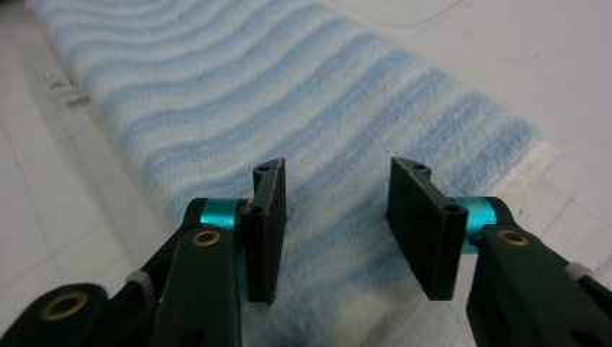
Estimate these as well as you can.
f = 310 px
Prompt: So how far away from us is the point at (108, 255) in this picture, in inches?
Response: 4.7 inches.

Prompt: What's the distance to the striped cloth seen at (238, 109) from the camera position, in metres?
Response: 0.153 metres.

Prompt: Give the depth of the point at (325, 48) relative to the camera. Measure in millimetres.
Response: 163 millimetres.

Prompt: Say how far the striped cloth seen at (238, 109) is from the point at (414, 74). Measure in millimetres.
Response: 82 millimetres.

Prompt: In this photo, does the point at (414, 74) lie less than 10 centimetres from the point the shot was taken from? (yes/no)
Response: No.

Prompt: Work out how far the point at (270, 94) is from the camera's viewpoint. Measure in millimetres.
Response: 158 millimetres.

